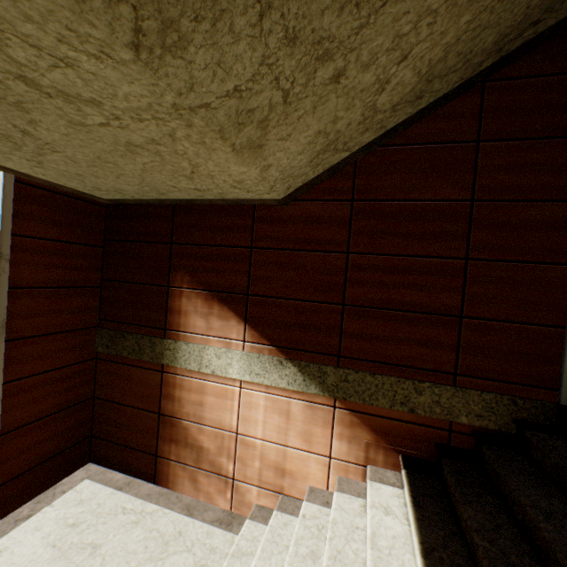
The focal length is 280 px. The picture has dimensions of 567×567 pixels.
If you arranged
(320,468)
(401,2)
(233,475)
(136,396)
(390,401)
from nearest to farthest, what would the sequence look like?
(401,2)
(390,401)
(320,468)
(233,475)
(136,396)

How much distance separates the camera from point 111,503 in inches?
120

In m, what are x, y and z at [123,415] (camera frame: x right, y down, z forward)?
(-1.97, 1.62, 3.49)

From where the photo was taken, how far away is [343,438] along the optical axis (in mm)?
2736

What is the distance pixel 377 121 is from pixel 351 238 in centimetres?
98

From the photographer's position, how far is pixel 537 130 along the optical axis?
2.30m

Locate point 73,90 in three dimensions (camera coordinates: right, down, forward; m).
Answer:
(-0.91, -0.84, 1.23)

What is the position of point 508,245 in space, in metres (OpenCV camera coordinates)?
(1.87, -0.31, 2.36)

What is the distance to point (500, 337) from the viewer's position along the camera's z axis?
7.78 ft

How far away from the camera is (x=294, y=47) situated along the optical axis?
1264mm

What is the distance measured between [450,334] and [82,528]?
12.8 feet

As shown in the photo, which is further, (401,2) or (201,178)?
(201,178)

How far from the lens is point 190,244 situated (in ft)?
10.6

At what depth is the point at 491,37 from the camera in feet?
6.18

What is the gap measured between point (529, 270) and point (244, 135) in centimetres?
245

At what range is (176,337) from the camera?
327cm

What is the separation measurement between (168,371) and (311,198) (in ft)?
8.27

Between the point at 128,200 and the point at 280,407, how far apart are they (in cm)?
286

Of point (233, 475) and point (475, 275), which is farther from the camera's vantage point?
point (233, 475)

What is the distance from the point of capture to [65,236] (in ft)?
10.2

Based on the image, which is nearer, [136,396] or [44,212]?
[44,212]

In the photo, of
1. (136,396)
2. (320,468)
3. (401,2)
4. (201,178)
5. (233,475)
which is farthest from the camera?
(136,396)

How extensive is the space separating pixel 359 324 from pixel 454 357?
2.77 ft
